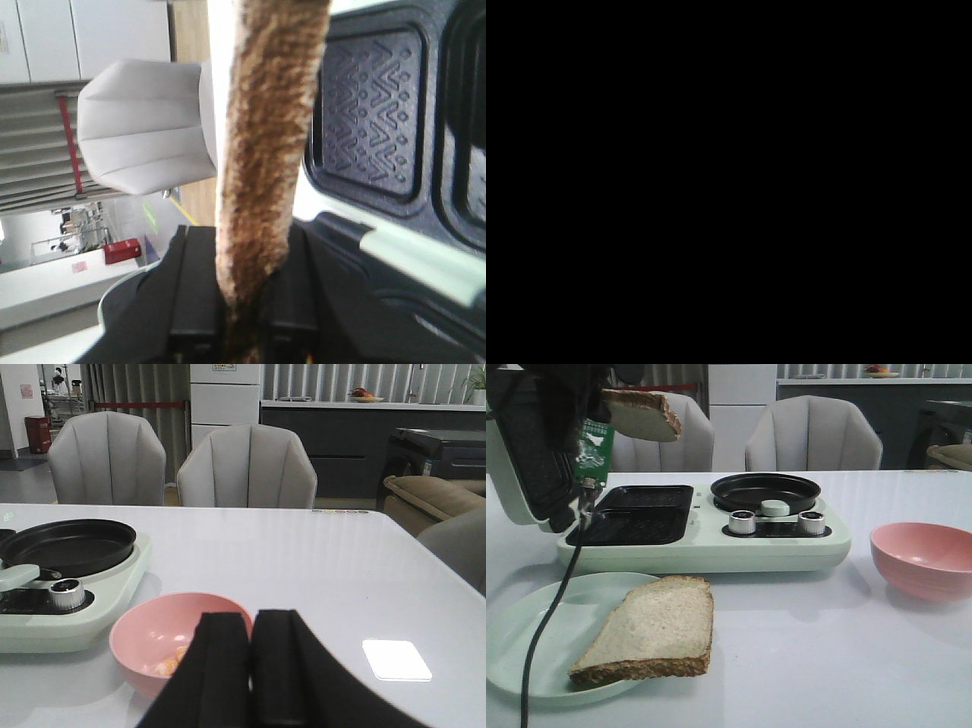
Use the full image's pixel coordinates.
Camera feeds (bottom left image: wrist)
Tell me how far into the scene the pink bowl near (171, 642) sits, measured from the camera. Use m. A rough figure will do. That's 0.39 m.
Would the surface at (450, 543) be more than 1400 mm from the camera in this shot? no
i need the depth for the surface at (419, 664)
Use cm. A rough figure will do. About 40 cm.
